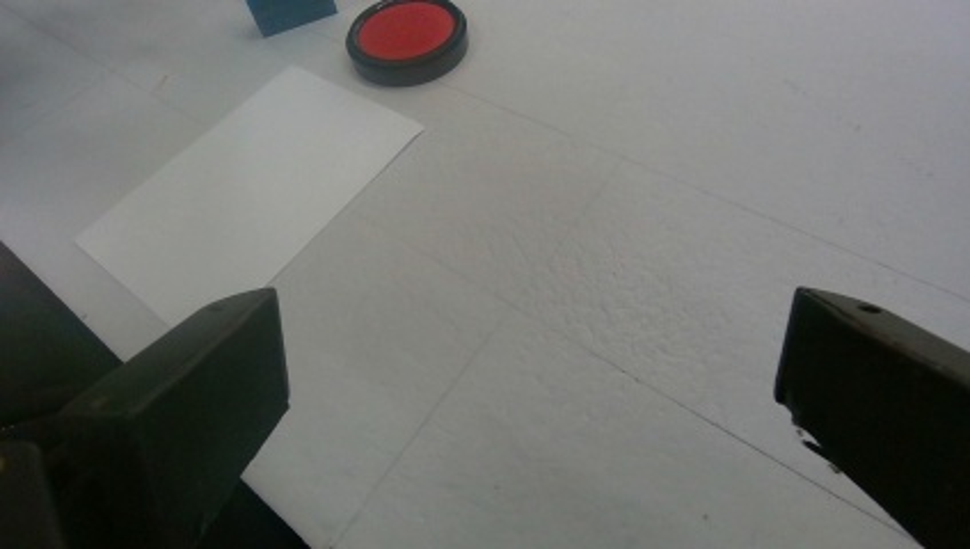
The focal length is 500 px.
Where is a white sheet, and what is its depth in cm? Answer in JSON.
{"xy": [211, 227], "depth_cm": 23.4}
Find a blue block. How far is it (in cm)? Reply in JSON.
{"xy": [271, 24], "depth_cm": 30.5}
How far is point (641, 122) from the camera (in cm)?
24.2
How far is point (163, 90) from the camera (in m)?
0.292
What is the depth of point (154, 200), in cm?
24.6
